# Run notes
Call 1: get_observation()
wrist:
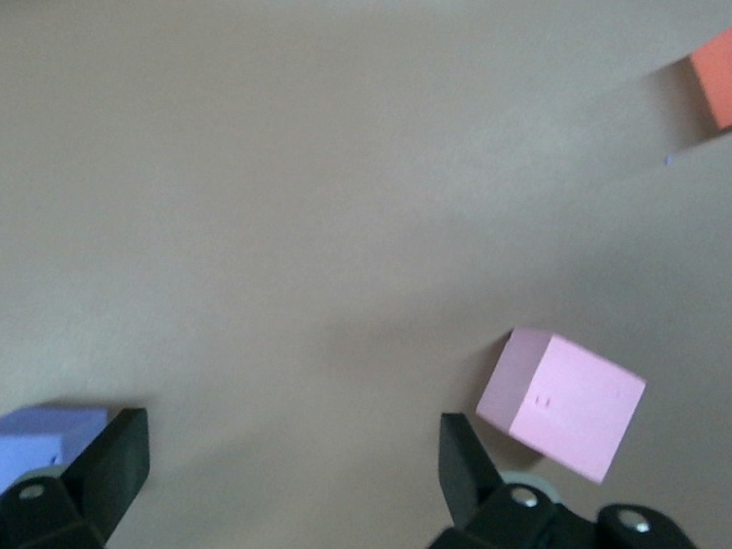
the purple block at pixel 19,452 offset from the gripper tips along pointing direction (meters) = 0.108
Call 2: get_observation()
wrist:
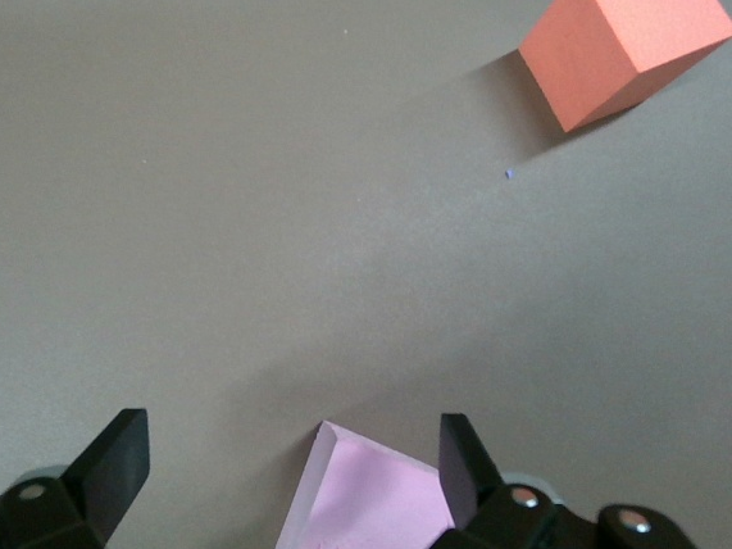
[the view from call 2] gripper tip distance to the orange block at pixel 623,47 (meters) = 0.227
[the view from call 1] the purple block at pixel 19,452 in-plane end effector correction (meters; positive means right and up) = -0.162, -0.061
